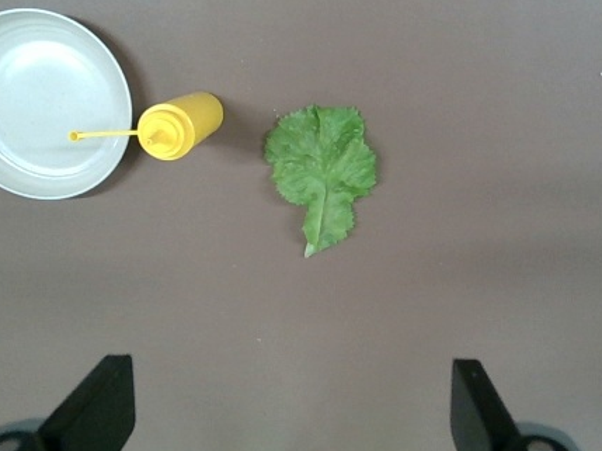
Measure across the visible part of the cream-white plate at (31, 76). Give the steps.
True size: about 19.6 cm
Opposite edges: (36, 10), (36, 197)
Size in the image = 197 - 10 = 187 px
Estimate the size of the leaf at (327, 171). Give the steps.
True size: about 14.0 cm
Opposite edges: (301, 110), (351, 227)
Size in the image = sqrt((351 - 301)^2 + (227 - 110)^2) = 127 px
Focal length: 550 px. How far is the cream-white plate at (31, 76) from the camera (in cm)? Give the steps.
Depth = focal length * true size / size in the image = 550 * 19.6 / 187 = 57.6 cm
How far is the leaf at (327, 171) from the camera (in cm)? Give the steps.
Depth = focal length * true size / size in the image = 550 * 14.0 / 127 = 60.6 cm
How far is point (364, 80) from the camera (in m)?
0.581
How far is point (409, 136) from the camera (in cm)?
59.4
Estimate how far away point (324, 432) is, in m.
0.675
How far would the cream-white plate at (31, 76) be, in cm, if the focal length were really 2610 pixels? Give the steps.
Depth = focal length * true size / size in the image = 2610 * 19.6 / 187 = 273.6 cm
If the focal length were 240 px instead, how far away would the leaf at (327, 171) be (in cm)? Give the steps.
Depth = focal length * true size / size in the image = 240 * 14.0 / 127 = 26.5 cm
